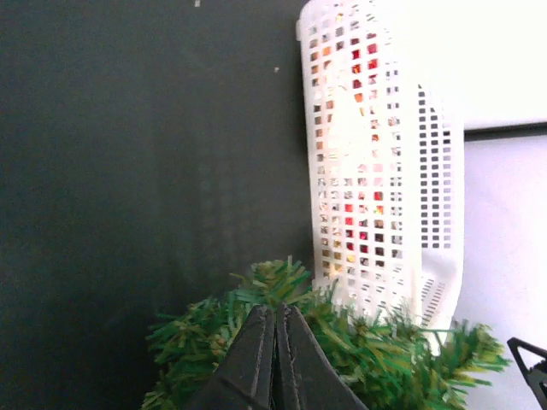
the camera and the spot at (x=298, y=340) more than 10 cm apart?
A) No B) Yes
A

the camera and the spot at (x=152, y=126) more than 40 cm apart?
A) No B) Yes
A

the camera and the spot at (x=138, y=368) more than 10 cm apart?
A) Yes B) No
A

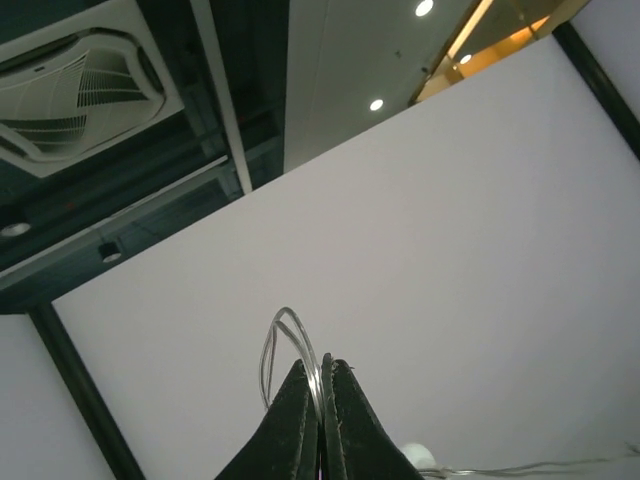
the camera and the spot at (x=547, y=354) more than 150 cm apart?
A) Yes B) No
B

the camera and the spot at (x=157, y=192) more than 800 cm apart?
A) Yes B) No
B

the camera and the spot at (x=371, y=118) more than 800 cm apart?
A) No B) Yes
A

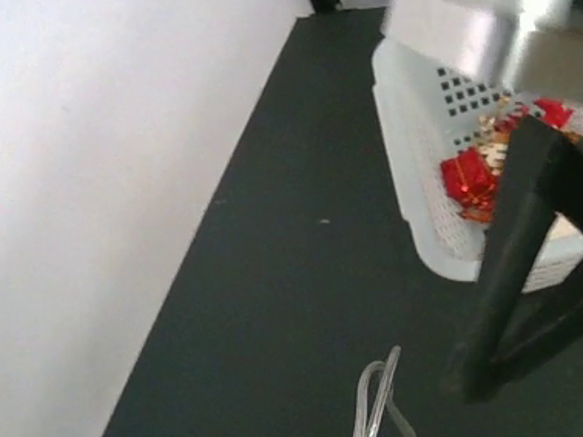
the camera and the spot at (x=310, y=267) more than 100 cm apart?
A) No B) Yes
A

the camera and the spot at (x=478, y=289) more than 25 cm apart?
A) No B) Yes
A

the camera and the spot at (x=526, y=54) more than 10 cm apart?
A) No B) Yes
A

